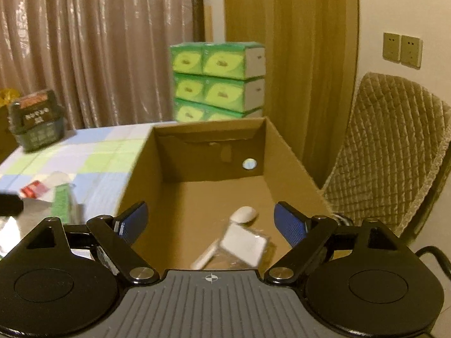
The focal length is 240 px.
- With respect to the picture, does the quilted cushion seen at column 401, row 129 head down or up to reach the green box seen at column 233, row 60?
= up
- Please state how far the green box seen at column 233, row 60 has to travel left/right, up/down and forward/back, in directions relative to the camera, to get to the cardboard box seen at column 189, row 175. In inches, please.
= 3.6 left, 9.8 down, 2.0 back
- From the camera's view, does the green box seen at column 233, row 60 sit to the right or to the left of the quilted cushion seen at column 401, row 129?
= left
